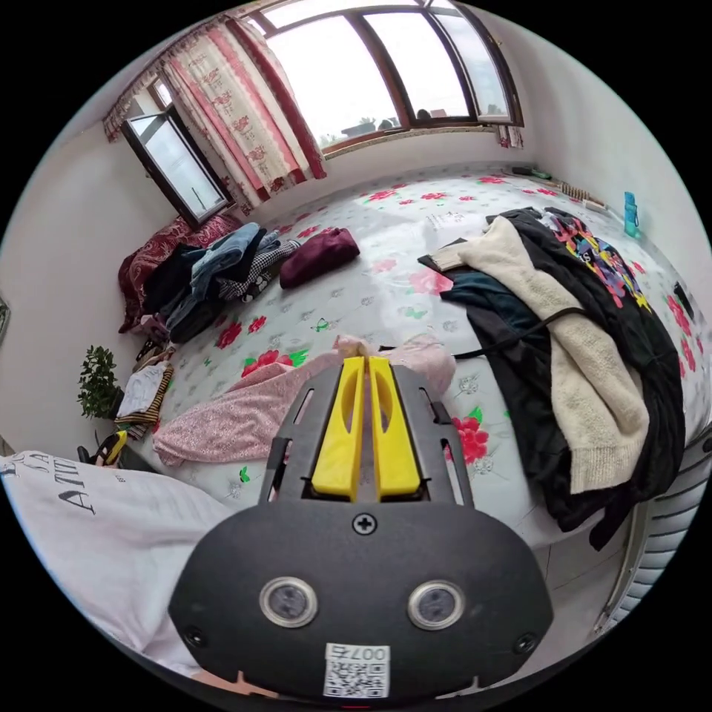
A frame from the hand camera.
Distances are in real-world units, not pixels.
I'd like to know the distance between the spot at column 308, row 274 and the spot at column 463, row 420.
66.7 centimetres

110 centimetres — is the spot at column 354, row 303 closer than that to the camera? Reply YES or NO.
YES

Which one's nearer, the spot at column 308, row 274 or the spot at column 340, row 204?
the spot at column 308, row 274

